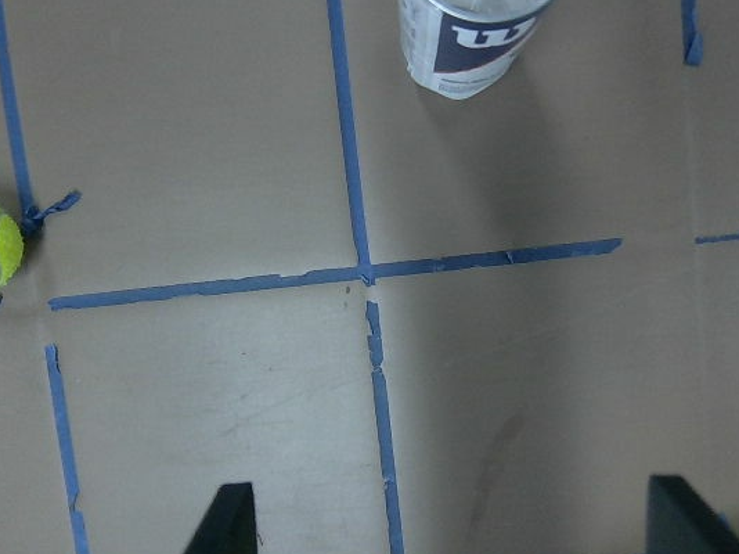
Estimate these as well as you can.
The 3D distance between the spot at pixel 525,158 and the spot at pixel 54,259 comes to 34.9 centimeters.
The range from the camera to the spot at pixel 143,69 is 45.7 centimeters.
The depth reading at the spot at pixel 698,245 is 44.7 centimeters.
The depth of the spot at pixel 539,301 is 45.9 centimeters.
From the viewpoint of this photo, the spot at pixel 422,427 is 47.6 centimeters away.
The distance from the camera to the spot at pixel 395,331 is 46.8 centimeters.
